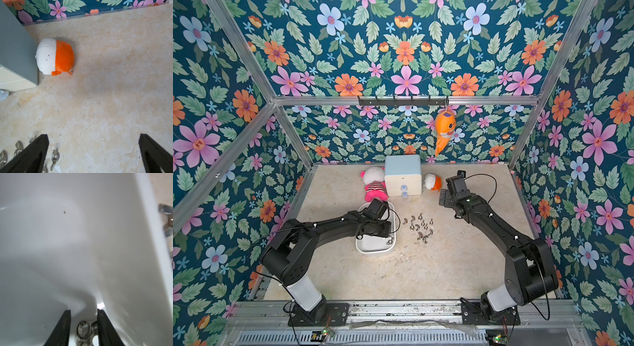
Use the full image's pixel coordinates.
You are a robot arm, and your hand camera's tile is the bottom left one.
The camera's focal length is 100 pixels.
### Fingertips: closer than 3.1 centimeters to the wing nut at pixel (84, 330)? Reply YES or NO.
YES

